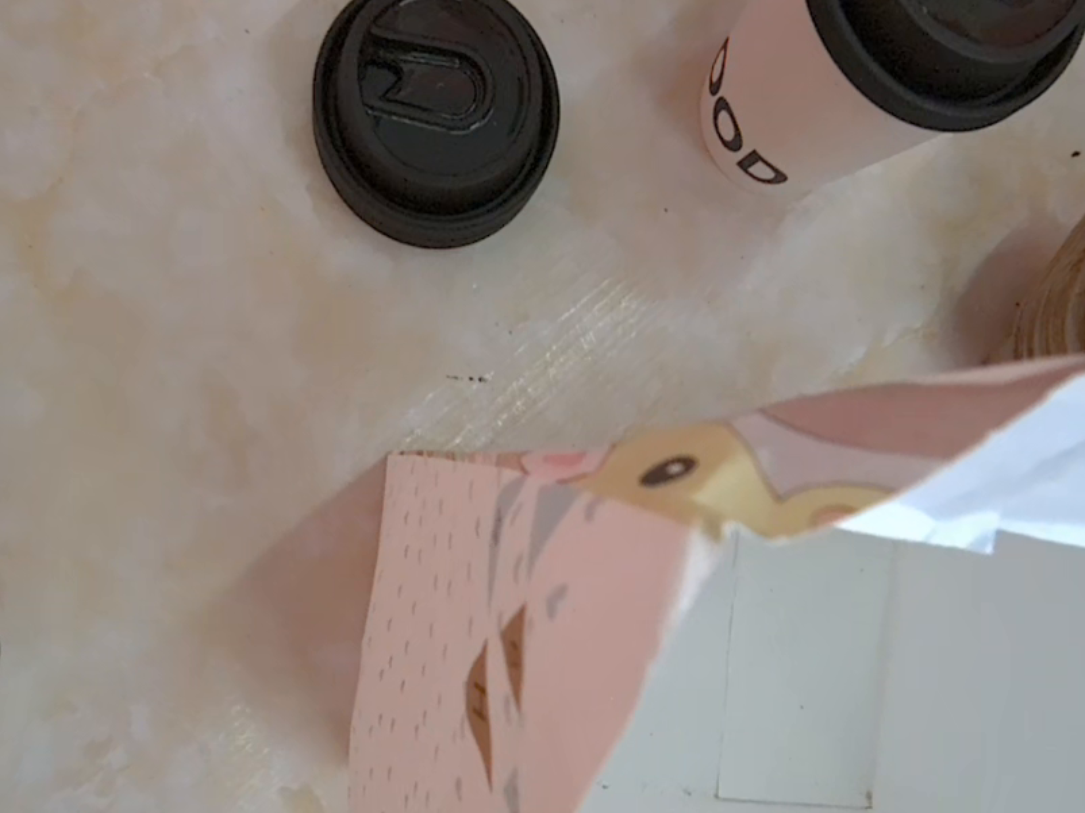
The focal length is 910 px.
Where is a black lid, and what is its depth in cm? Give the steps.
Location: (438, 85)
Edge pixels: (312, 110), (557, 110)
Span in the image = 557 - 312 = 245 px
Real span ~ 8.5 cm
Depth = focal length * real span / span in the image = 910 * 8.5 / 245 = 31.6 cm
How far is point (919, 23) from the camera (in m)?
0.243
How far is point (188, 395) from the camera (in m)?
0.323
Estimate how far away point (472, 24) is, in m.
0.317
